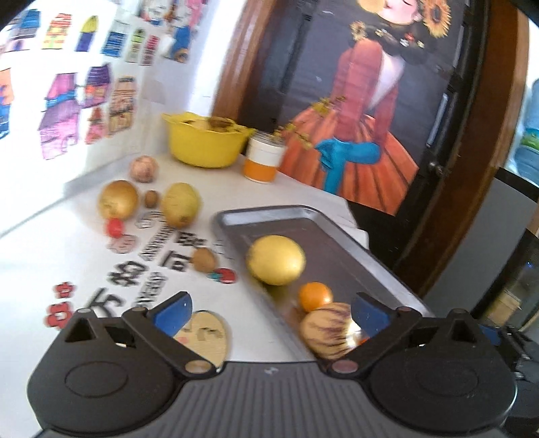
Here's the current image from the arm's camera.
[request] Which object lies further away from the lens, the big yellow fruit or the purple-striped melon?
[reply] The big yellow fruit
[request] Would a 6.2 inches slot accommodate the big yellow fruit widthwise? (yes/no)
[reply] Yes
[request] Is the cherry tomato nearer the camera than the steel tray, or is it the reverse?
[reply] The cherry tomato
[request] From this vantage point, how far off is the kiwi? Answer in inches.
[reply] 9.9 inches
